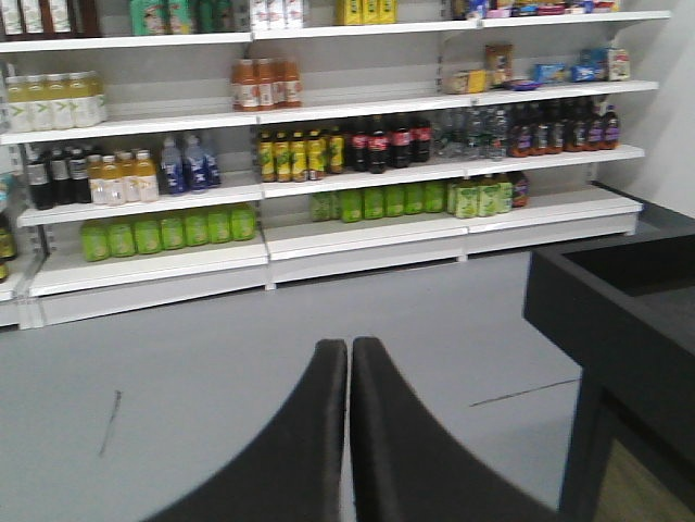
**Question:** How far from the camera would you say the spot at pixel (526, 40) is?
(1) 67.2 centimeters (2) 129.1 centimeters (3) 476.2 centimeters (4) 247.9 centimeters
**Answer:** 4

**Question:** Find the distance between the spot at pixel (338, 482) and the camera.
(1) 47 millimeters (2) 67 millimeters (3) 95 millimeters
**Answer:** 2

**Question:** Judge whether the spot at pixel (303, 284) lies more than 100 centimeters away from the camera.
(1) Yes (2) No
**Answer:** 1

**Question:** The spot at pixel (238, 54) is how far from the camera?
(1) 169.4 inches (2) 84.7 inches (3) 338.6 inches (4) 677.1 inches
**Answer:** 2

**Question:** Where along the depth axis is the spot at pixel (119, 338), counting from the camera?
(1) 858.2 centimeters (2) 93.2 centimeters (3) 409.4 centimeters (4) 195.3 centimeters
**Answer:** 4

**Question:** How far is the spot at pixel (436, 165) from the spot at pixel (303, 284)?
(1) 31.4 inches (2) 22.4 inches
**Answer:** 1

